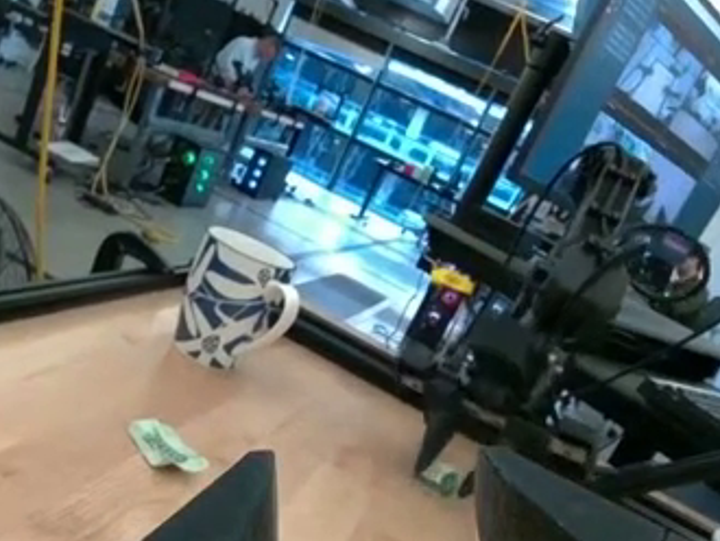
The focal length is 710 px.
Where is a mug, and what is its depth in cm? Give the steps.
Position in the image: (241, 308)
Endpoints: (211, 367), (264, 245)
Apparent size = sqrt((264 - 211)**2 + (367 - 245)**2) = 133 px
True size ~ 11.6 cm
Depth = focal length * true size / apparent size = 710 * 11.6 / 133 = 61.9 cm
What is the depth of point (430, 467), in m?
0.614
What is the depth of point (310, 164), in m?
4.811
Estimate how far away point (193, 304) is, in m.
0.610
